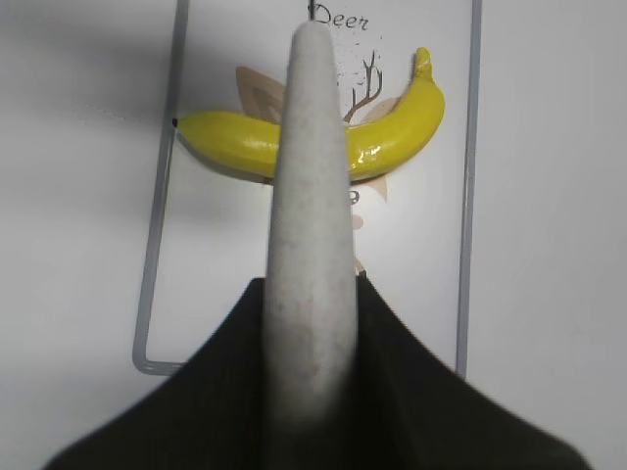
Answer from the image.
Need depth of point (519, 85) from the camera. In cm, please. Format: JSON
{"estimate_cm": 37.2}

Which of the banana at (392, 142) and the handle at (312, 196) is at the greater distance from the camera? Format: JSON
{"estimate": "banana"}

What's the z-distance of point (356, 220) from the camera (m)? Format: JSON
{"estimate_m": 0.337}

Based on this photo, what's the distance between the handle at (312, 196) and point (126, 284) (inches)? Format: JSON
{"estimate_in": 9.9}

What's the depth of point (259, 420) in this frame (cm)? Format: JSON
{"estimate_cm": 8.7}

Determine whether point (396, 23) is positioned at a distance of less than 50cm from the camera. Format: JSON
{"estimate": true}

